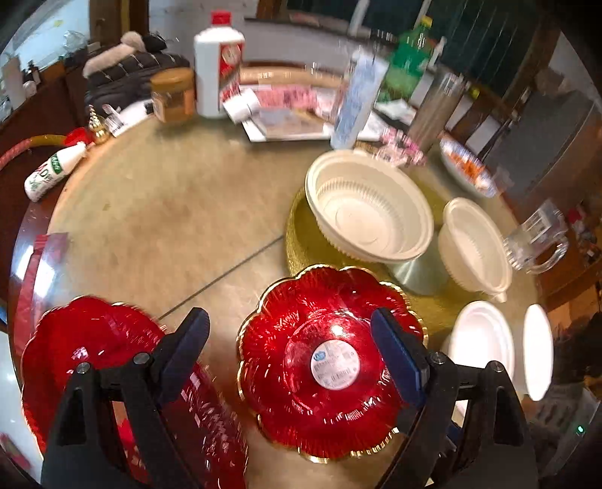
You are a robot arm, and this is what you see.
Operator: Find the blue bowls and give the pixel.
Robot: The camera can't see the blue bowls from here.
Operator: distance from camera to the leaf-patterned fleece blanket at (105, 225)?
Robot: I don't see a leaf-patterned fleece blanket.
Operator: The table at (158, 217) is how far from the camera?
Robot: 9.7 inches
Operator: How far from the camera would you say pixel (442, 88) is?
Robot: 11.2 inches
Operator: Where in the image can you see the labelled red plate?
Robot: (330, 361)
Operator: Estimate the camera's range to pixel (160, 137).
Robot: 12.5 inches
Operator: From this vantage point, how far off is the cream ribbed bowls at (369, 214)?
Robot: 10.7 inches
